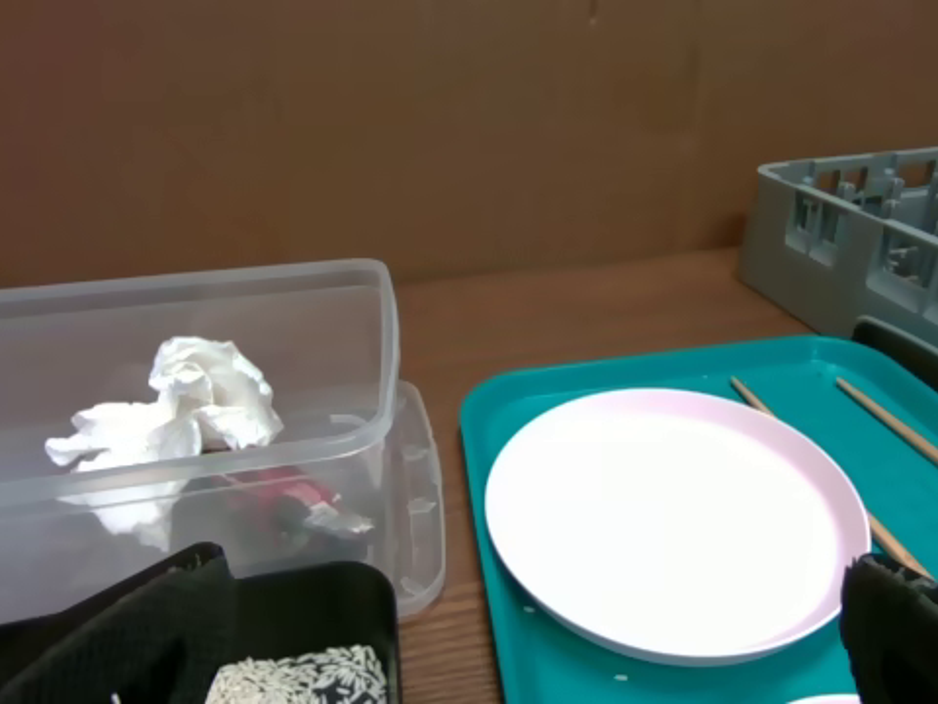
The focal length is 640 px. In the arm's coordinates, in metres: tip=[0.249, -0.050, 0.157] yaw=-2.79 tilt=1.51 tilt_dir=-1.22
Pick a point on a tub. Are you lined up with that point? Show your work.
Tub: pixel (307, 315)
Where the gripper would land, going straight down: below the picture
Error right in the picture ≈ -0.142 m
Error up in the picture ≈ 0.276 m
Picture right, in the arm's axes = (cos(yaw), sin(yaw)) = (cos(-2.79), sin(-2.79)) = (-0.939, -0.344)
Picture up, in the arm's axes = (-sin(yaw), cos(yaw)) = (0.344, -0.939)
Move = error right · picture right + error up · picture up = -0.142 · (-0.939, -0.344) + 0.276 · (0.344, -0.939) = (0.228, -0.210) m
Target = tip + move = (0.249, -0.050) + (0.228, -0.210) = (0.477, -0.260) m
Distance to move = √(0.228² + (-0.210)²) = 0.310 m
Lined up (within 0.02 m)? 0.310 ≥ 0.02, so no
